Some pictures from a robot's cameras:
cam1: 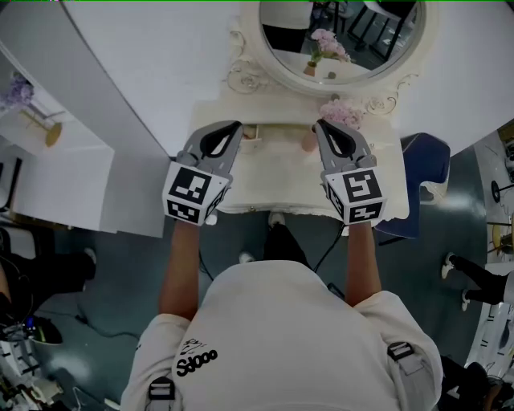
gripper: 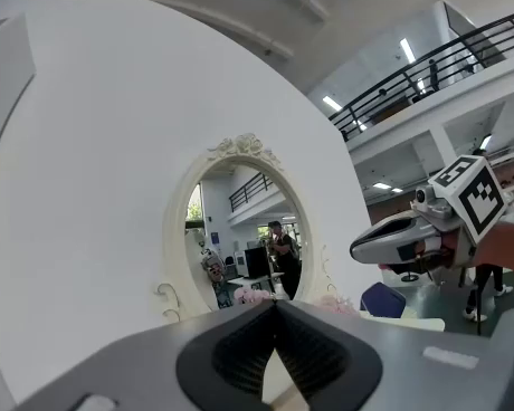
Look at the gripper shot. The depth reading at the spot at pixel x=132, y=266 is 32.9 centimetres.
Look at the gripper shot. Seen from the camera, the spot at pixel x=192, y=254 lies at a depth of 41.8 centimetres.
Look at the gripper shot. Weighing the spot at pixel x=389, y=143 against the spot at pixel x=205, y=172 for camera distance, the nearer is the spot at pixel x=205, y=172.
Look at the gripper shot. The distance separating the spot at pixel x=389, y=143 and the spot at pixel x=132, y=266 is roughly 359.4 centimetres.
